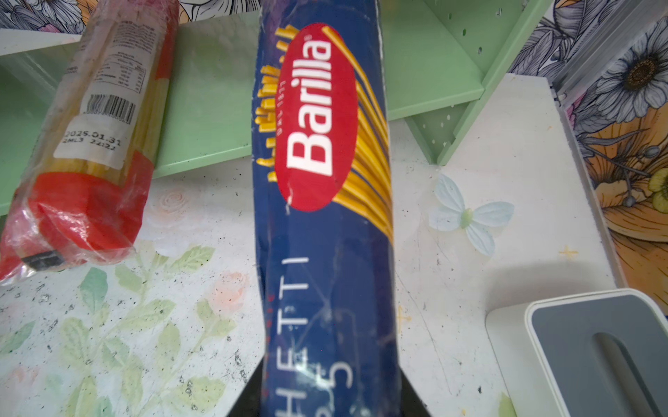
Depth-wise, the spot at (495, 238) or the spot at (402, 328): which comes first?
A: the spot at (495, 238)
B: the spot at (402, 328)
B: the spot at (402, 328)
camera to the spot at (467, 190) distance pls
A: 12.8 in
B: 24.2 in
A: 12.8 in
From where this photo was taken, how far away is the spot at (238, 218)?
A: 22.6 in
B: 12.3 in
B: 12.3 in
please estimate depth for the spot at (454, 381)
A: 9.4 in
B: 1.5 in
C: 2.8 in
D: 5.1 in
A: 9.4 in
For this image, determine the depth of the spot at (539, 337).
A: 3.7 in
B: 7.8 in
B: 7.8 in
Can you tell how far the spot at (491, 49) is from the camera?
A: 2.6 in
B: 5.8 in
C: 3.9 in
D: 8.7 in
D: 8.7 in
